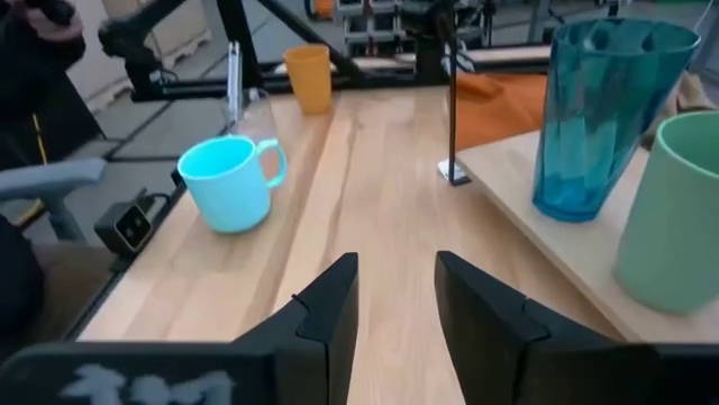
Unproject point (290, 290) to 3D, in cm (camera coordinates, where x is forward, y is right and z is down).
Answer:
(36.7, -7.2, 8.7)

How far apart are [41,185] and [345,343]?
832 millimetres

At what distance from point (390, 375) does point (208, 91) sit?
2.313 feet

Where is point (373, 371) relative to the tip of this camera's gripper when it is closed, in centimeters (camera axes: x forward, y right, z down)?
(18.7, 0.0, 11.8)

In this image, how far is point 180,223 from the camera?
0.467 metres

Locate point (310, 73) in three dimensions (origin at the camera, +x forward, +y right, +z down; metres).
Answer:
(0.613, -0.085, -0.222)

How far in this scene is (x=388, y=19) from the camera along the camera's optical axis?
2.128 metres

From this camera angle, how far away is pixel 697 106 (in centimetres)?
43.6

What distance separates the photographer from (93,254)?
0.502 meters

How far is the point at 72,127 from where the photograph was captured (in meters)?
2.366

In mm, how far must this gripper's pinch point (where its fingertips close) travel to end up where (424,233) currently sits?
305

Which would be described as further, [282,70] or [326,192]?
[282,70]

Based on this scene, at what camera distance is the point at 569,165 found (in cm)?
30.0

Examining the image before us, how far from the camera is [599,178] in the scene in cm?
29.7

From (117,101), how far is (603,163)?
376.2 cm

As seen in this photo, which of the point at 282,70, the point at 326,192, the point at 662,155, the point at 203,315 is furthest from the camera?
the point at 282,70

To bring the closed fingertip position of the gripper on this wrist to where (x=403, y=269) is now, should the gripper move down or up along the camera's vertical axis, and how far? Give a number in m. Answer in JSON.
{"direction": "down", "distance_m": 0.048}

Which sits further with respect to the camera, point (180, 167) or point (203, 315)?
point (180, 167)

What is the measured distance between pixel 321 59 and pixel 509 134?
0.325m

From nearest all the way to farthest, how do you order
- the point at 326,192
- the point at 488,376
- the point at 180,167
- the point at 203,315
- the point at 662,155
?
the point at 488,376, the point at 662,155, the point at 203,315, the point at 180,167, the point at 326,192

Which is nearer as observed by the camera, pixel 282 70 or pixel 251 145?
pixel 251 145

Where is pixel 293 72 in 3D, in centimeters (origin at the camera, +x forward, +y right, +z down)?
(61.9, -11.5, -22.6)

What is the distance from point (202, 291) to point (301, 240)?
117 mm

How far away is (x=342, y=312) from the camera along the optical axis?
0.070 metres

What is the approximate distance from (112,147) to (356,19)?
6.227ft

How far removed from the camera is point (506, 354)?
63mm

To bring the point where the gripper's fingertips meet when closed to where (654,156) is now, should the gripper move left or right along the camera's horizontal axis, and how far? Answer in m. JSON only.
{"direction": "right", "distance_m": 0.169}
